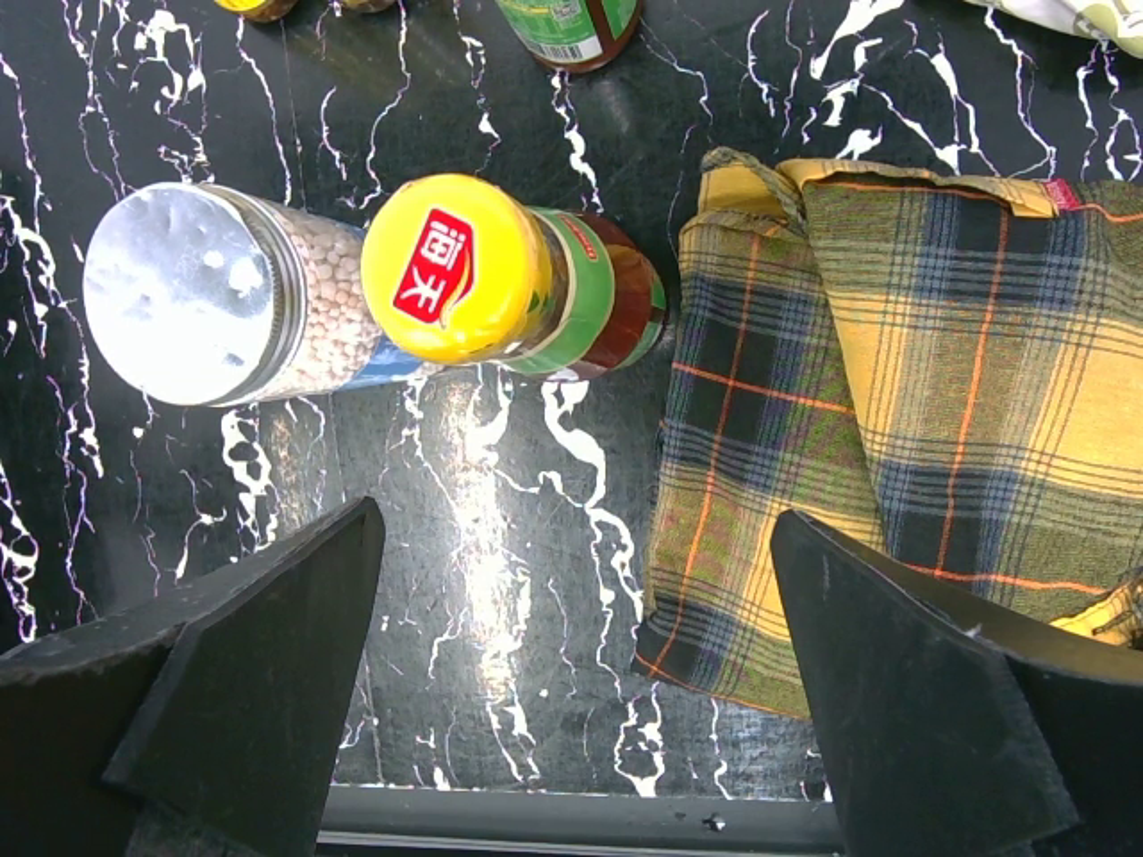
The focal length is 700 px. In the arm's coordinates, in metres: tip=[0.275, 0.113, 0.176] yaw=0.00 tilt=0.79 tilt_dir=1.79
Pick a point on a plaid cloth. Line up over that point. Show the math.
Plaid cloth: at (911, 352)
Spot straight below the gripper: (654, 445)
Error right in the picture ≈ 0.093 m
Error up in the picture ≈ 0.037 m
Picture right, in the arm's axes = (cos(yaw), sin(yaw)) = (cos(0.00), sin(0.00)) = (1.000, 0.000)
Picture up, in the arm's axes = (-sin(yaw), cos(yaw)) = (0.000, 1.000)
Move = error right · picture right + error up · picture up = 0.093 · (1.000, 0.000) + 0.037 · (0.000, 1.000) = (0.093, 0.037) m
New position = tip + move = (0.275, 0.113) + (0.093, 0.037) = (0.368, 0.150) m
Length of the move = √(0.093² + 0.037²) = 0.100 m
Lined up already (within 0.02 m)? 0.100 ≥ 0.02, so no
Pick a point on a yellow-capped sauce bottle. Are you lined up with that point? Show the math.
Yellow-capped sauce bottle: at (474, 275)
Spot straight below the gripper: (654, 445)
Error right in the picture ≈ -0.010 m
Error up in the picture ≈ 0.049 m
Picture right, in the arm's axes = (cos(yaw), sin(yaw)) = (cos(0.00), sin(0.00)) = (1.000, 0.000)
Picture up, in the arm's axes = (-sin(yaw), cos(yaw)) = (0.000, 1.000)
Move = error right · picture right + error up · picture up = -0.010 · (1.000, 0.000) + 0.049 · (0.000, 1.000) = (-0.010, 0.049) m
New position = tip + move = (0.275, 0.113) + (-0.010, 0.049) = (0.265, 0.162) m
Length of the move = √((-0.010)² + 0.049²) = 0.050 m
Lined up (within 0.02 m)? 0.050 ≥ 0.02, so no
